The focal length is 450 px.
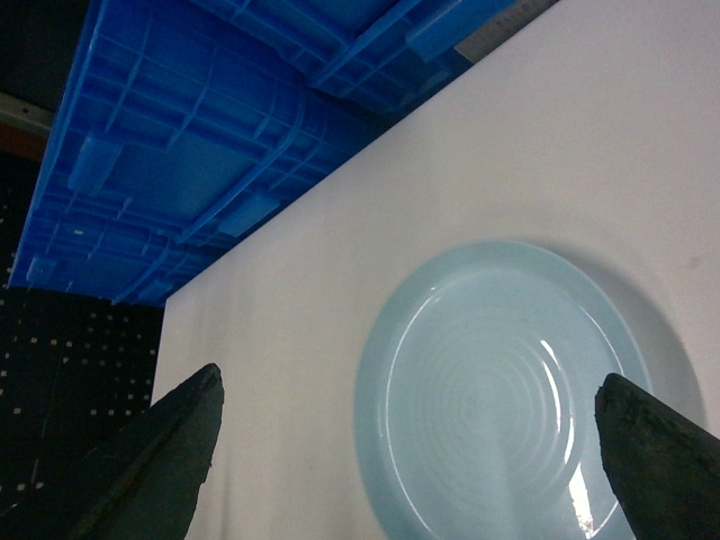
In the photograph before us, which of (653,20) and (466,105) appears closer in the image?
(653,20)

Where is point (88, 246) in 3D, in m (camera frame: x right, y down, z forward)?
(-0.367, -0.044, 0.584)

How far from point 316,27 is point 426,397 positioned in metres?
0.28

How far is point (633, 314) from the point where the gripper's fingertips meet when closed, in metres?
0.16

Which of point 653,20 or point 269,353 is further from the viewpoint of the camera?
point 269,353

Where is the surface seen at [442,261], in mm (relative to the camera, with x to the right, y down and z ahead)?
(48, -12, 292)

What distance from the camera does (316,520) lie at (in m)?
0.34

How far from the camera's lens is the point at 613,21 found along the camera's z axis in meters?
0.25

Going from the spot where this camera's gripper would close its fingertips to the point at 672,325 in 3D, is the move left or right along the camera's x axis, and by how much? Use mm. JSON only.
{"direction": "right", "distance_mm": 124}

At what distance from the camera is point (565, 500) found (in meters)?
0.21

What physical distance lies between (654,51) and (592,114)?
0.130ft

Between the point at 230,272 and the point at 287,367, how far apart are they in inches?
8.37

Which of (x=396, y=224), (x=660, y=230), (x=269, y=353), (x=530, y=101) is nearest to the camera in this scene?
(x=660, y=230)

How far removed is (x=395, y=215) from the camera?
35.8cm

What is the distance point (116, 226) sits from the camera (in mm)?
551

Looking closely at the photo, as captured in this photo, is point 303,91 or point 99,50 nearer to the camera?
point 99,50

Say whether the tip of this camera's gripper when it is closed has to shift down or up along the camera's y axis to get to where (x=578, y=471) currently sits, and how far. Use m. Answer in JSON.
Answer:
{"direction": "down", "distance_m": 0.066}

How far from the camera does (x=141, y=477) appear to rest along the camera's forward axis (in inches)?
2.71

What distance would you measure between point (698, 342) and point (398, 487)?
0.18 m

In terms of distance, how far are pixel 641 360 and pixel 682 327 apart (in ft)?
0.07

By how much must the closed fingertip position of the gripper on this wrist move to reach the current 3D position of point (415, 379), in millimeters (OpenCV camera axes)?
(22, 43, 195)

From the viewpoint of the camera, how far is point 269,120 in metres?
0.38

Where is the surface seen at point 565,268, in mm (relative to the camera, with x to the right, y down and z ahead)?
(100, -6, 228)

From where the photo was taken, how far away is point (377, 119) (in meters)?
0.46

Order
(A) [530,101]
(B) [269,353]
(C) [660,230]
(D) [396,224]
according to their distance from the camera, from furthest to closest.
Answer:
1. (B) [269,353]
2. (D) [396,224]
3. (A) [530,101]
4. (C) [660,230]

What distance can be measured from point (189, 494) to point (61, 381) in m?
0.93

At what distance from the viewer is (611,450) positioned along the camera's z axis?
92mm
